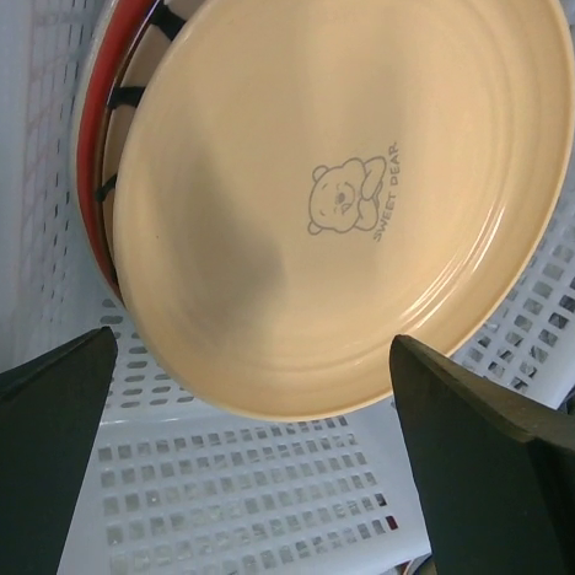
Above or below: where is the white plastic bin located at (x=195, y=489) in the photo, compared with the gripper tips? below
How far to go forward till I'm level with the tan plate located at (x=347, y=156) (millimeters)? 80 millimeters
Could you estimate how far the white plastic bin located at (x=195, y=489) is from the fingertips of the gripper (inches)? 5.7 inches
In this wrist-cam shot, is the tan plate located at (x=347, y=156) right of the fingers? yes
